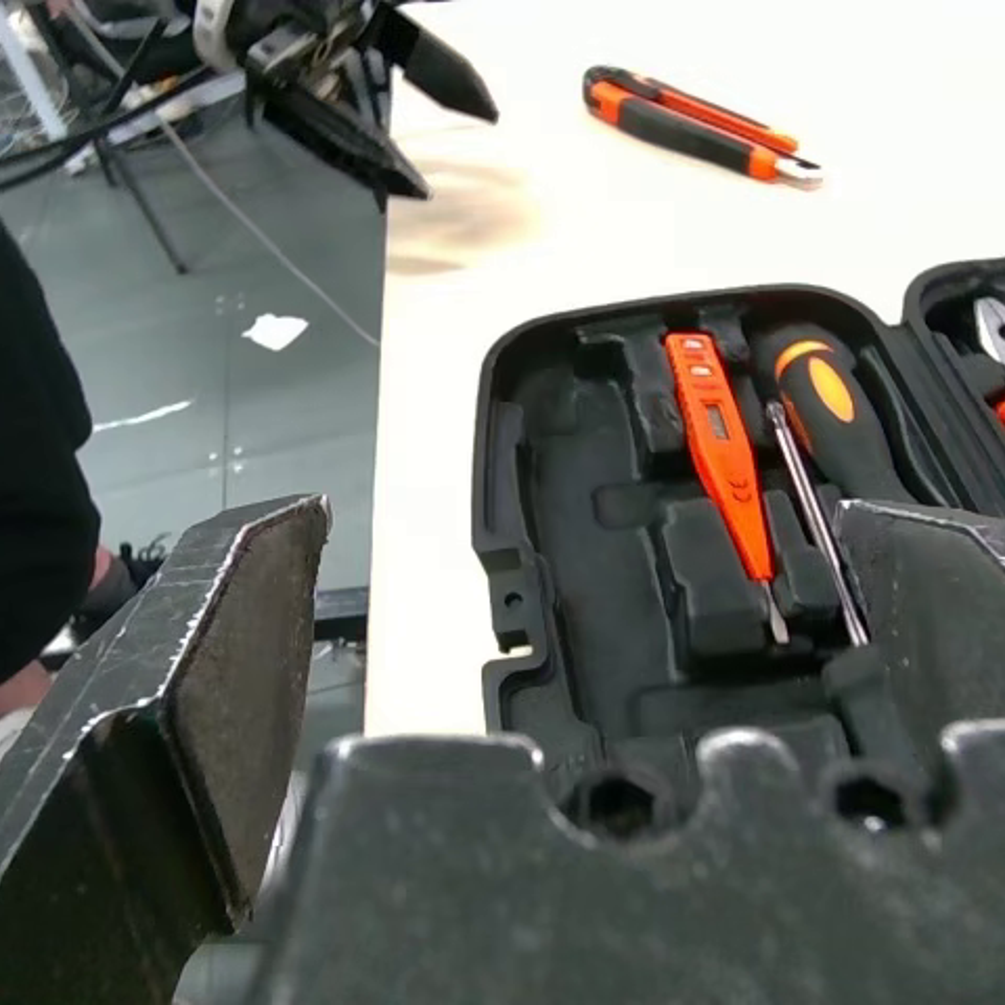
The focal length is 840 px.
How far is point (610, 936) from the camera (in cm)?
4.0
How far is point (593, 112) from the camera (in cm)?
45.7
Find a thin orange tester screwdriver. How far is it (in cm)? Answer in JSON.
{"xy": [719, 440], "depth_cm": 26.1}
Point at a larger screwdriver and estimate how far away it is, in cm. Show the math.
Position in the image: (802, 361)
Edges: (798, 435), (871, 404)
Size in the image = √((871 - 798)² + (435 - 404)²) = 79 px
True size ≈ 2.4 cm
Distance = focal length × true size / size in the image = 840 × 2.4 / 79 = 25.5 cm
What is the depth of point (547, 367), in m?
0.30
